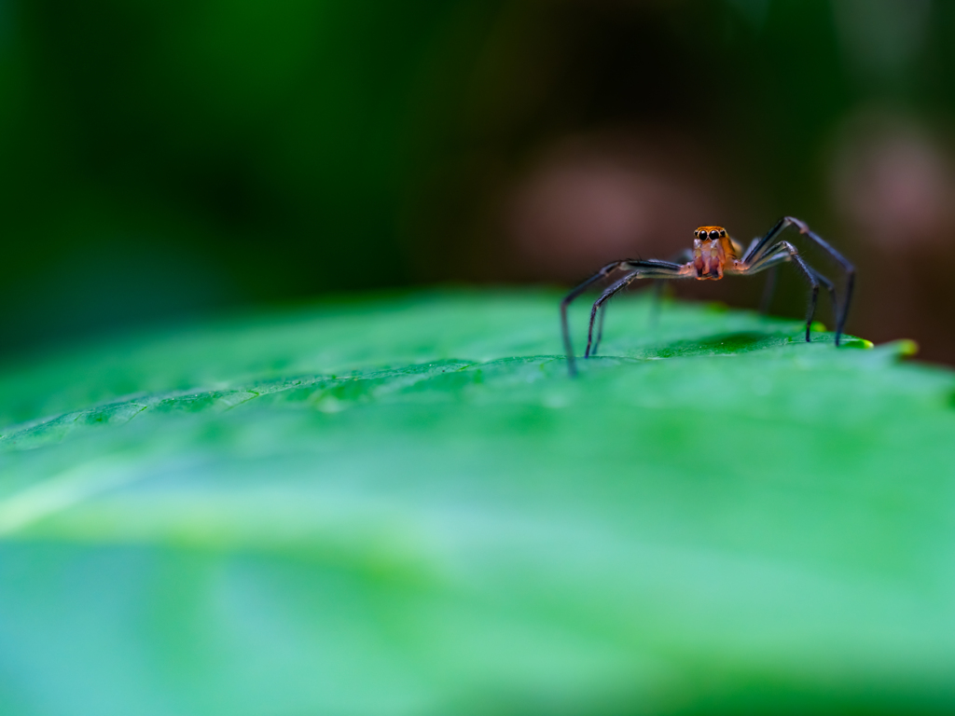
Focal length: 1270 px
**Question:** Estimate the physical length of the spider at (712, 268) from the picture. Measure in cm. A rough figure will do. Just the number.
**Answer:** 2

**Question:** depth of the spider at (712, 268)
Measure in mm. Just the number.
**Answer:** 79

